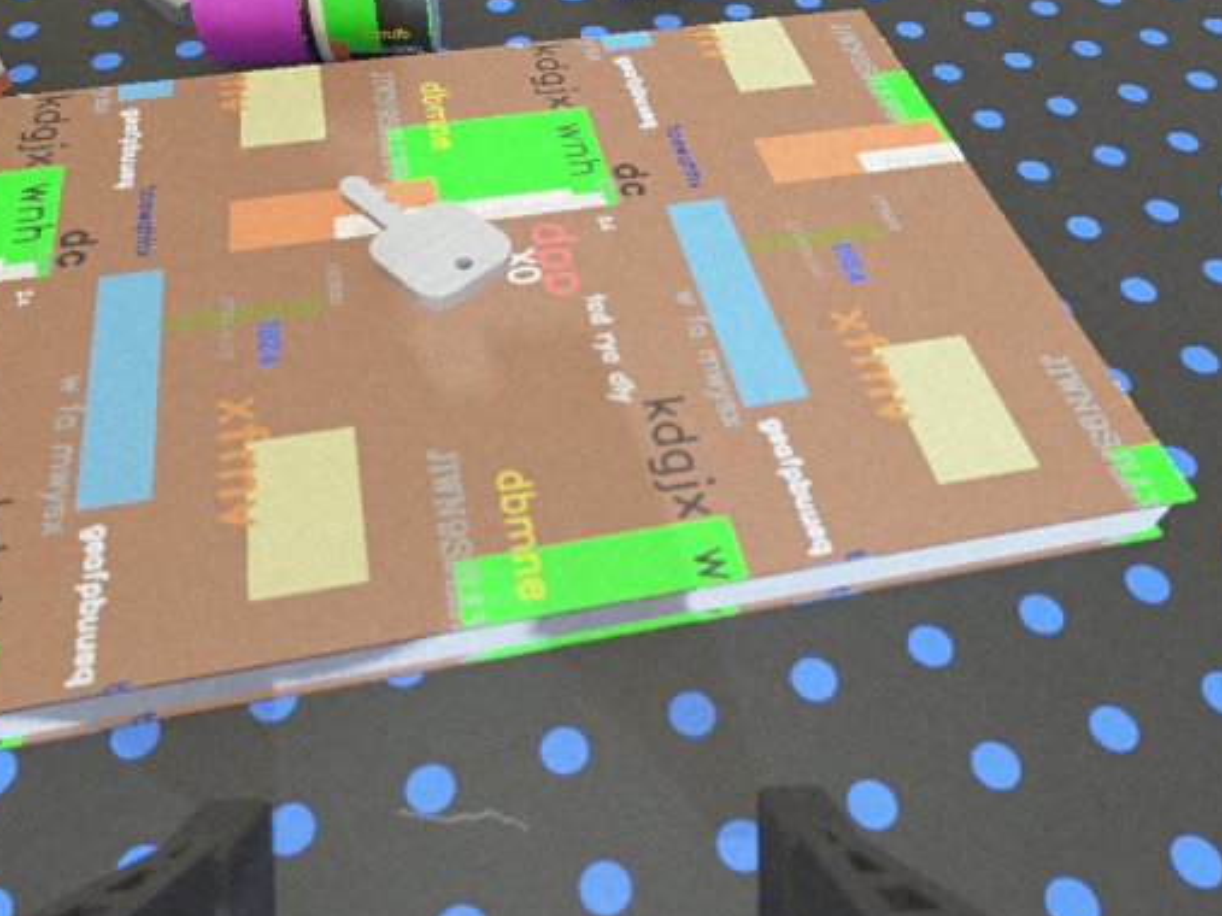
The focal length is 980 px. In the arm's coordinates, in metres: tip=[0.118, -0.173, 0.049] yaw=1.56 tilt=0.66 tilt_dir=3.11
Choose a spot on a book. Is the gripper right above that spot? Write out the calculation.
Book: at (379, 471)
Going straight down, the gripper lands at: (520, 888)
Gap right in the image ≈ -0.026 m
Gap up in the image ≈ 0.070 m
Image right, in the arm's axes = (cos(yaw), sin(yaw)) = (cos(1.56), sin(1.56)) = (0.011, 1.000)
Image up, in the arm's axes = (-sin(yaw), cos(yaw)) = (-1.000, 0.011)
Move = gap right × image right + gap up × image up = -0.026 × (0.011, 1.000) + 0.070 × (-1.000, 0.011) = (-0.070, -0.025) m
Target = tip + move = (0.118, -0.173) + (-0.070, -0.025) = (0.048, -0.198) m
Length of the move = √((-0.070)² + (-0.025)²) = 0.074 m
Lined up (within 0.02 m)? 0.074 ≥ 0.02, so no
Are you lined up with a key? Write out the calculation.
Key: at (430, 247)
Going straight down, the gripper lands at: (520, 888)
Gap right in the image ≈ -0.019 m
Gap up in the image ≈ 0.126 m
Image right, in the arm's axes = (cos(yaw), sin(yaw)) = (cos(1.56), sin(1.56)) = (0.011, 1.000)
Image up, in the arm's axes = (-sin(yaw), cos(yaw)) = (-1.000, 0.011)
Move = gap right × image right + gap up × image up = -0.019 × (0.011, 1.000) + 0.126 × (-1.000, 0.011) = (-0.126, -0.018) m
Target = tip + move = (0.118, -0.173) + (-0.126, -0.018) = (-0.008, -0.191) m
Length of the move = √((-0.126)² + (-0.018)²) = 0.127 m
Lined up (within 0.02 m)? 0.127 ≥ 0.02, so no
